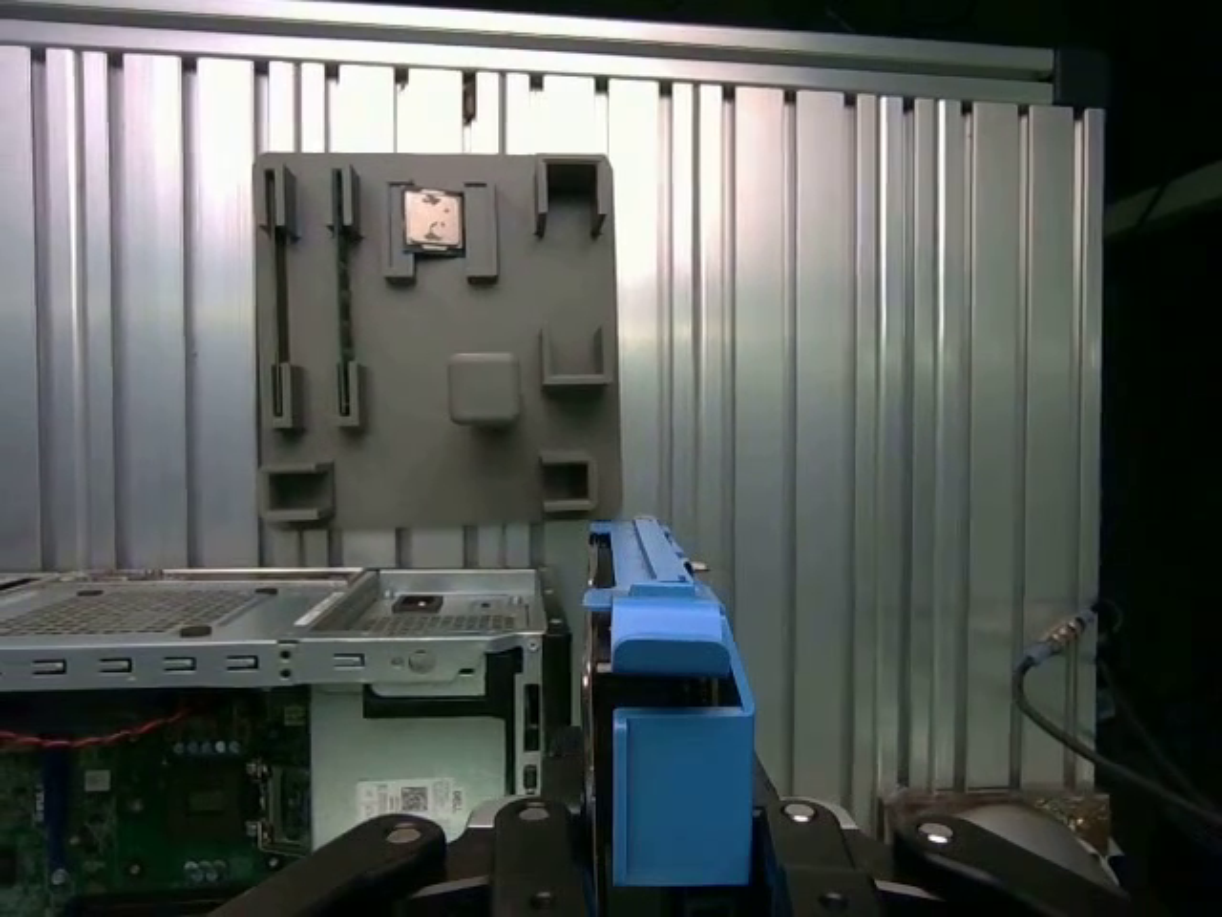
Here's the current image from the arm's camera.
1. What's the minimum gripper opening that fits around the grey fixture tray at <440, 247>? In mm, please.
Width-wise, the grey fixture tray at <440, 247> comes in at 205 millimeters.
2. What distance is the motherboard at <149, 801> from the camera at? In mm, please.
The motherboard at <149, 801> appears at a camera distance of 419 millimeters.
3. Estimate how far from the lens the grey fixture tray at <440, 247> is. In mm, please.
The range from the camera to the grey fixture tray at <440, 247> is 436 millimeters.
